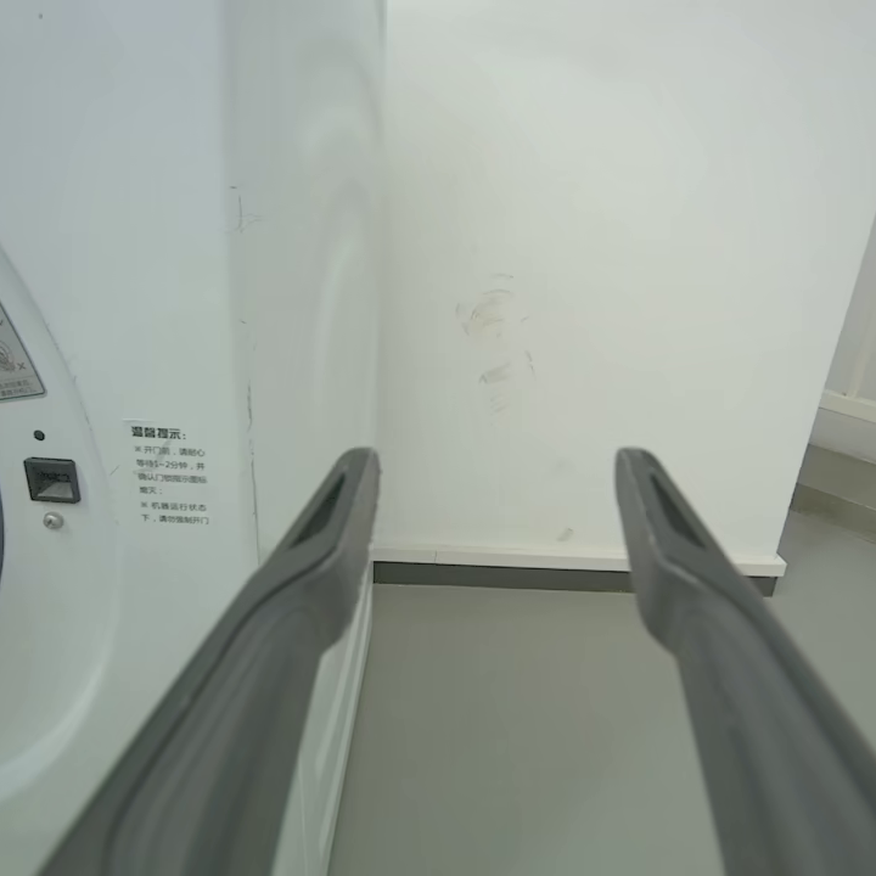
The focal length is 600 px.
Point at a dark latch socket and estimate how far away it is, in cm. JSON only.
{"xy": [49, 472], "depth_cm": 28.5}
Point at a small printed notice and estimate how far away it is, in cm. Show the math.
Location: (168, 458)
Edges: (134, 475), (210, 471)
Size in pixels = √((210 - 134)² + (475 - 471)²) = 76 px
Physical size ≈ 3.4 cm
Distance from the camera = focal length · physical size / size in pixels = 600 · 3.4 / 76 = 26.8 cm
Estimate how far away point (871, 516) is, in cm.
125.8
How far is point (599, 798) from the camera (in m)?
0.679
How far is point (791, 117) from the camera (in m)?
0.789
